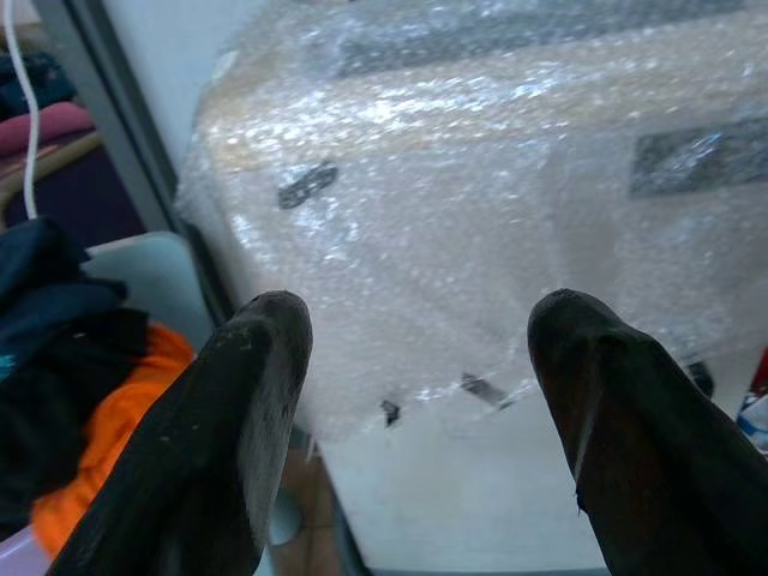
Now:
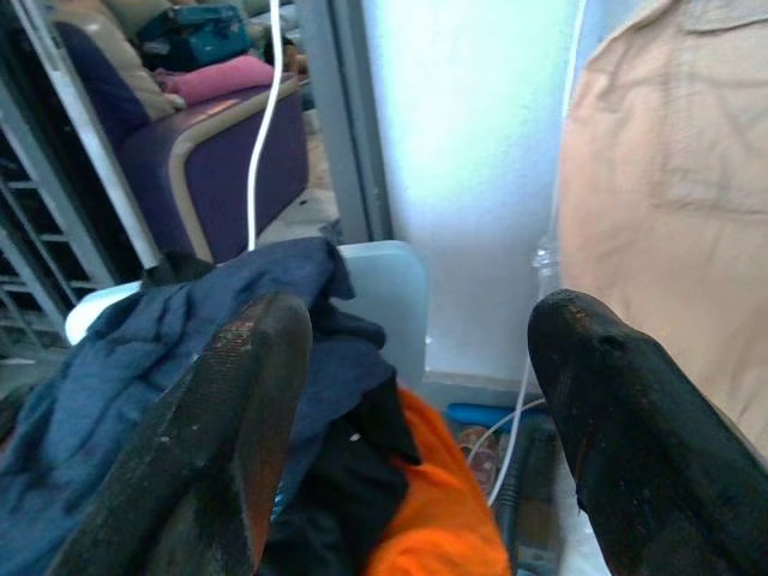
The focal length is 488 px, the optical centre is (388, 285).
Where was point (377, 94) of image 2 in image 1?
[161, 122]
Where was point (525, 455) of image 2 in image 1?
hidden
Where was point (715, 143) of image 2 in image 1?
[211, 118]
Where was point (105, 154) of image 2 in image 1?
out of view
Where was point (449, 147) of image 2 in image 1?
hidden
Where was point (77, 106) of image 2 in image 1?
out of view
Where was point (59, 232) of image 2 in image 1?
out of view
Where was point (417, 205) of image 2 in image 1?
hidden
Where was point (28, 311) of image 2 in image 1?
out of view
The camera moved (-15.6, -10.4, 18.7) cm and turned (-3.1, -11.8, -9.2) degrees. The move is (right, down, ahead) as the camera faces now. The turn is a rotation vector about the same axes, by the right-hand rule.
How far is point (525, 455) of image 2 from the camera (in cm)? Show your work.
Match in image 1: hidden, so can't triangulate
Depth by eye ≈ 89.3 cm
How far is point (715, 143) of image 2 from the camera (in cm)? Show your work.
Match in image 1: (211, 118)
Lens distortion: small
Without the rotation = (211, 118) rotated by (3.1, 11.8, 9.2) degrees = (345, 79)
Shift in x = 345 - 715 = -370 px
Pixels from centre = 345 - 388 = -43 px
Depth = (focal length * move right - pixels from centre * move ahead) / shift = (488 * (-15.6) - (-43) * 18.7) / (-370) = (-7612.8 - (-804.1)) / (-370) = -6808.7 / (-370) = 18.4 cm
